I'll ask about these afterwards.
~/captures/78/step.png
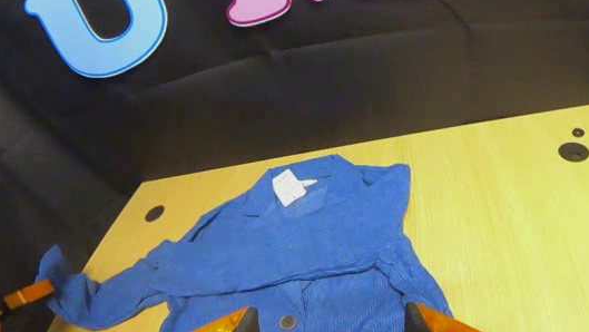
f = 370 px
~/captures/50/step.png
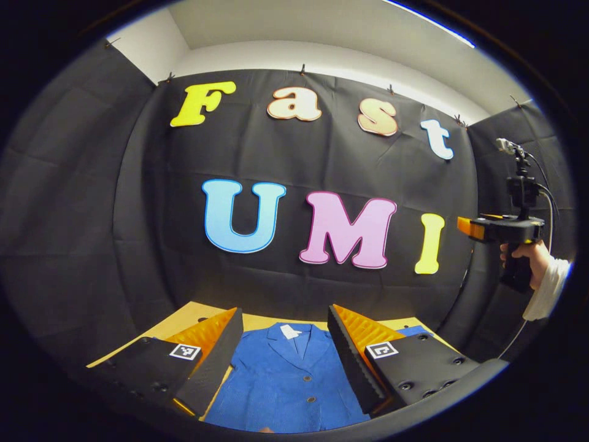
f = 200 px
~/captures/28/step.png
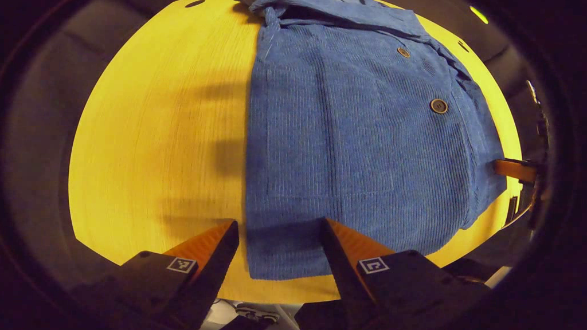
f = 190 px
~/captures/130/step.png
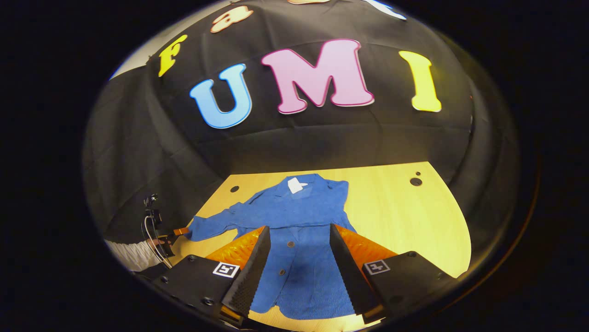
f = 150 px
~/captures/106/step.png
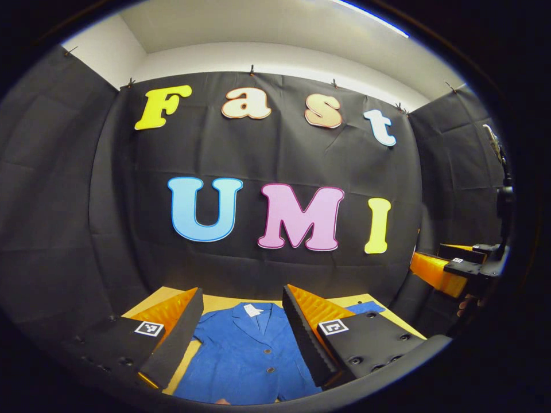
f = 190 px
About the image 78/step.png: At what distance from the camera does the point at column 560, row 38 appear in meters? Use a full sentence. The depth of the point at column 560, row 38 is 0.449 m.
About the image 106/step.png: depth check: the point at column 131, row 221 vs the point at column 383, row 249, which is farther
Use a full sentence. As for the point at column 131, row 221 and the point at column 383, row 249, the farther away is the point at column 383, row 249.
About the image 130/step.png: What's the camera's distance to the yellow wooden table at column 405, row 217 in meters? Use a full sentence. The yellow wooden table at column 405, row 217 sits 0.346 m from the camera.
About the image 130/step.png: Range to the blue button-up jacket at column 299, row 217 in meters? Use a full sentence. The picture puts the blue button-up jacket at column 299, row 217 at a depth of 0.467 m.
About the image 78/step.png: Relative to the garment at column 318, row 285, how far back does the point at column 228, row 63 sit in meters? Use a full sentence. The depth of the point at column 228, row 63 exceeds that of the garment at column 318, row 285 by 0.179 m.
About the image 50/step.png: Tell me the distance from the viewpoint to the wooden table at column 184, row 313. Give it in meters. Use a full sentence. The wooden table at column 184, row 313 is at a depth of 0.665 m.
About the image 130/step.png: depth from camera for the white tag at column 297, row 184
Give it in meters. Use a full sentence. Relative to the camera, the white tag at column 297, row 184 sits at a depth of 0.643 m.
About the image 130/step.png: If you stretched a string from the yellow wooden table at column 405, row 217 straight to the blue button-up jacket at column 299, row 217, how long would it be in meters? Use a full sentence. Taking depth into account, the yellow wooden table at column 405, row 217 and the blue button-up jacket at column 299, row 217 are 0.352 m apart.
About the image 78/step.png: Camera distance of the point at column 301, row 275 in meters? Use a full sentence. Looking through the camera, the point at column 301, row 275 is about 0.463 m away.
